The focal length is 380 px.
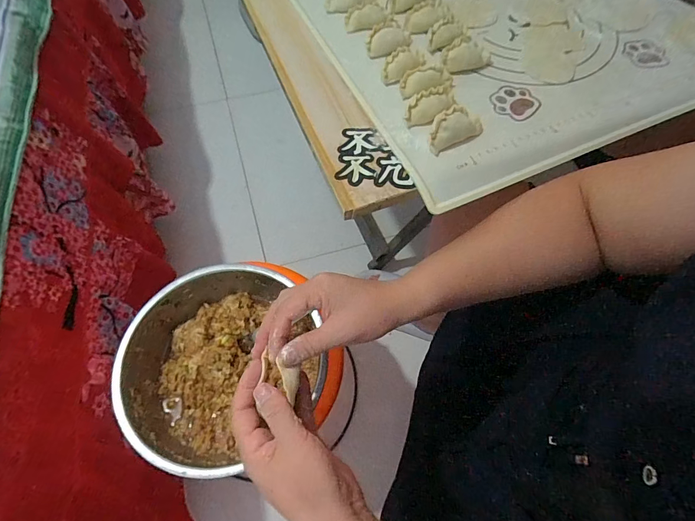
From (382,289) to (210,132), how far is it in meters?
1.022

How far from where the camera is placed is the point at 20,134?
48.1 centimetres

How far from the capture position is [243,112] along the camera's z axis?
115.2 cm

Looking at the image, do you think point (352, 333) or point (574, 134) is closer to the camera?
point (352, 333)

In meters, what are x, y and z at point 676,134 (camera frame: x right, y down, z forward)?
(0.352, -0.136, 0.404)

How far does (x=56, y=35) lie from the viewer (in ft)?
2.170

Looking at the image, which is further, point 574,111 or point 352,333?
point 574,111

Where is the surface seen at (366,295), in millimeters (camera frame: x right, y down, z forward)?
(15, 29, 312)

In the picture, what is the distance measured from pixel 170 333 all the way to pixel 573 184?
0.481 metres

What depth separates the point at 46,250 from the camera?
48.2 cm

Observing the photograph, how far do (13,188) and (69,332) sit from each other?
184mm

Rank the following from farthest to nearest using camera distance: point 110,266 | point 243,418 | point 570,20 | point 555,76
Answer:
point 110,266, point 570,20, point 555,76, point 243,418

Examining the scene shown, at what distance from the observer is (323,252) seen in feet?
2.931

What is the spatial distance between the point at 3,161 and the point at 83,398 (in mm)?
299

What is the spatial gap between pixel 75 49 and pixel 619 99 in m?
0.880

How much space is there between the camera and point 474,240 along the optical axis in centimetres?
33.9

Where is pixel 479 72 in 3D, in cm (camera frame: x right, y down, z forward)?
(14.6, -20.8, 41.6)

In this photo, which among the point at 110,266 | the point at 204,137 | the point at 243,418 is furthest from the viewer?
the point at 204,137

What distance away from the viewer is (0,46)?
51.8cm

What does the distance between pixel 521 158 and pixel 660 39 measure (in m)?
0.267

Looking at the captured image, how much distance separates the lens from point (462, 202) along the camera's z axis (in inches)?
13.71

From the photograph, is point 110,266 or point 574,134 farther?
point 110,266

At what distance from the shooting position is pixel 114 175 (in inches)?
28.55
